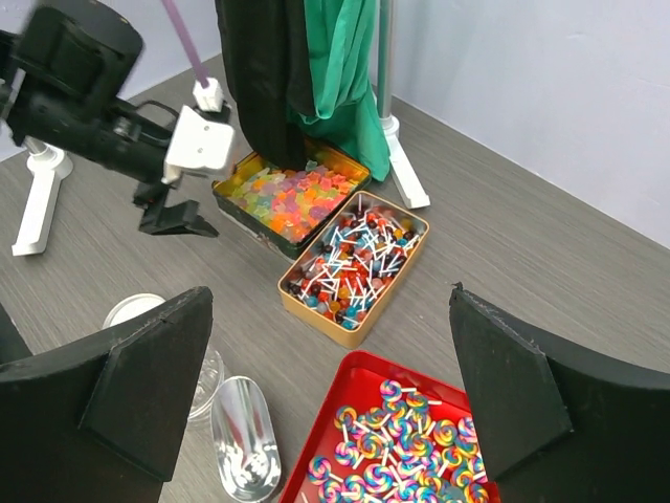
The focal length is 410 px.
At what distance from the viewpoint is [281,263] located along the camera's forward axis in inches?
22.25

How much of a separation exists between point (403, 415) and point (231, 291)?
0.865 ft

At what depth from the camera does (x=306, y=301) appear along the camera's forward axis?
1.701 feet

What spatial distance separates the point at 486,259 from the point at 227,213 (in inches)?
14.65

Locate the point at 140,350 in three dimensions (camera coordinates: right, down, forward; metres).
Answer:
(-0.046, 0.023, 0.096)

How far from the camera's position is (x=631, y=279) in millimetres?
546

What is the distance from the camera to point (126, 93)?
0.803 meters

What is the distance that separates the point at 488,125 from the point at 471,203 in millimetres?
147

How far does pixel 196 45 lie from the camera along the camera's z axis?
0.865 metres

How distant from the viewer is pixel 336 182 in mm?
634

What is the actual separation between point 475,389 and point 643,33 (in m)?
0.530

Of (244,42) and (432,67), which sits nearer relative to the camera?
(244,42)

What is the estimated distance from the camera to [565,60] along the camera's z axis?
525 mm

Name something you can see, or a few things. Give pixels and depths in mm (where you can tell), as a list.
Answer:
- glass dish (211, 369)
- red tray (351, 383): 462 mm

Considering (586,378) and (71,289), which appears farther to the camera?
(71,289)

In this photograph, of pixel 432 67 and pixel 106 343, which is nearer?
pixel 106 343

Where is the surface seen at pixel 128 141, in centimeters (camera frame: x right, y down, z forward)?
(-18.1, -9.5, 35.3)

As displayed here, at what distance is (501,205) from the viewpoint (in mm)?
622
